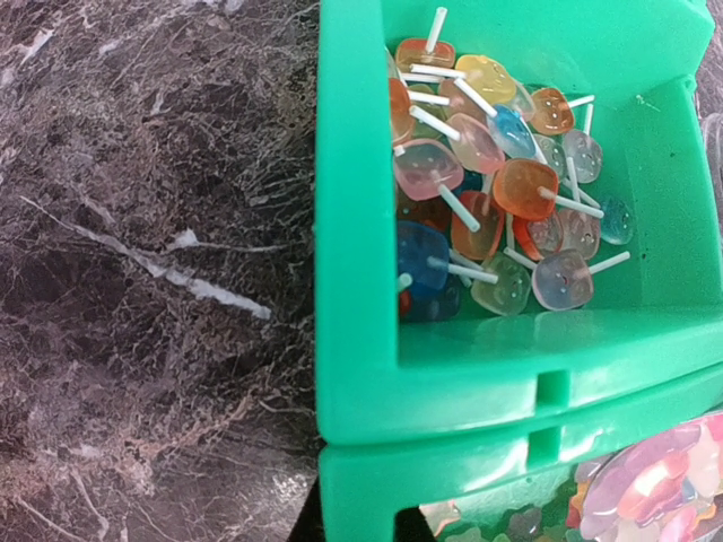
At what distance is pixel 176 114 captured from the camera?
0.130 m

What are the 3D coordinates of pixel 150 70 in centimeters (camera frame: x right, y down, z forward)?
(-8.1, -8.1, 12.7)

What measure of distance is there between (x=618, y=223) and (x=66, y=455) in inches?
10.28

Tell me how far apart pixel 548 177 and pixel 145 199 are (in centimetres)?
14.6

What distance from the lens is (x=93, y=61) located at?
0.396 feet

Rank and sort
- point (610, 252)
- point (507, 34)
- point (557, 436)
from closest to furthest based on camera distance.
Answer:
point (557, 436) → point (507, 34) → point (610, 252)

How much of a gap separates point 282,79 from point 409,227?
8.0cm

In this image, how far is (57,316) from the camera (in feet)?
0.397

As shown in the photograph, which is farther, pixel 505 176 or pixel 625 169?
pixel 625 169

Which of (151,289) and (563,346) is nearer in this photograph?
(563,346)

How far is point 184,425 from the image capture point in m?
0.133

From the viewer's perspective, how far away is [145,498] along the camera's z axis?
129 millimetres

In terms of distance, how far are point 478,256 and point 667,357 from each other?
2.97 inches

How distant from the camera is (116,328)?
12.7cm

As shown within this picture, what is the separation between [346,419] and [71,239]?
0.134m

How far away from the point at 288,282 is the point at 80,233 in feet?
0.278

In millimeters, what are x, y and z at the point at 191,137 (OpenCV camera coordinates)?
(-60, -51, 132)

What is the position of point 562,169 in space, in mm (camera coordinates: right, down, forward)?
(84, -41, 137)

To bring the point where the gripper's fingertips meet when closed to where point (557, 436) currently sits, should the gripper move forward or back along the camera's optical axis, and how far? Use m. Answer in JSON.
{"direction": "back", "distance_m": 0.038}

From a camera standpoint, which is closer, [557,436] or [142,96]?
[557,436]

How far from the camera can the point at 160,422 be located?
0.429 ft

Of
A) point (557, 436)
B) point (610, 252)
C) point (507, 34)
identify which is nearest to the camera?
point (557, 436)

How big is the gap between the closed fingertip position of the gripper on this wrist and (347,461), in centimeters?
5.1

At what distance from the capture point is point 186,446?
0.133 m

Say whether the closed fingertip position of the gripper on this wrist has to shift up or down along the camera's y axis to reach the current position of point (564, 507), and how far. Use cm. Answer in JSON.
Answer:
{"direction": "down", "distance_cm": 4.8}

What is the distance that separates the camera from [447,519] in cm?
12.0

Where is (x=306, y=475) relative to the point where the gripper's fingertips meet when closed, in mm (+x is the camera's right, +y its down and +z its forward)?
(-21, 29, 50)
